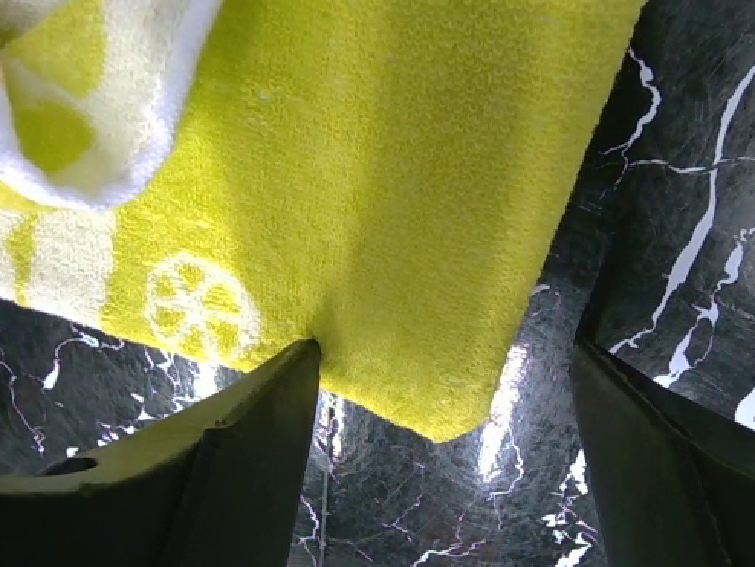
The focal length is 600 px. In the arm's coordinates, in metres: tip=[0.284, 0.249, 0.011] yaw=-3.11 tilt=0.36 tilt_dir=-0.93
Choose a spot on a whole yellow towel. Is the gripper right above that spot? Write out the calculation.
Whole yellow towel: pixel (255, 127)
Going straight down, the gripper lands at: (443, 356)
Error right in the image ~ -0.035 m
Error up in the image ~ 0.059 m
Image right, in the arm's axes = (cos(yaw), sin(yaw)) = (cos(-3.11), sin(-3.11)) = (-1.000, -0.032)
Image up, in the arm's axes = (-sin(yaw), cos(yaw)) = (0.032, -1.000)
Move = error right * image right + error up * image up = -0.035 * (-1.000, -0.032) + 0.059 * (0.032, -1.000) = (0.037, -0.058) m
Target = tip + move = (0.284, 0.249) + (0.037, -0.058) = (0.321, 0.191) m
Length of the move = sqrt(0.037**2 + (-0.058)**2) = 0.069 m
Lined up (within 0.02 m)? 0.069 >= 0.02, so no
